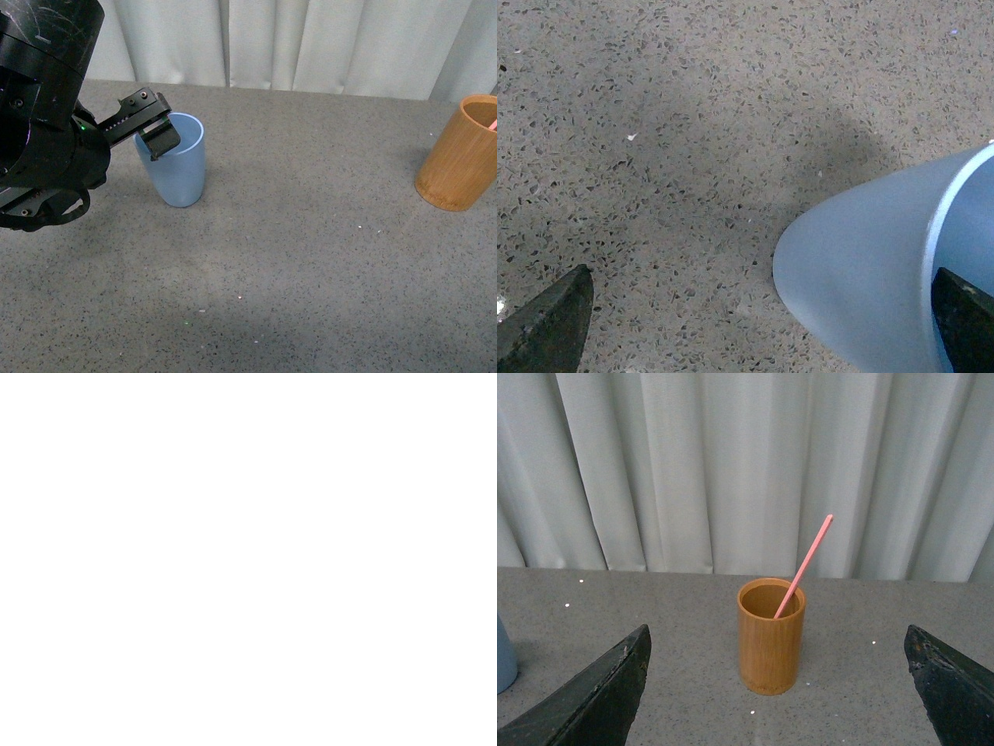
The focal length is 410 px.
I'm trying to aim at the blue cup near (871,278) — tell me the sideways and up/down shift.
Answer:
right by 1.1 inches, up by 0.1 inches
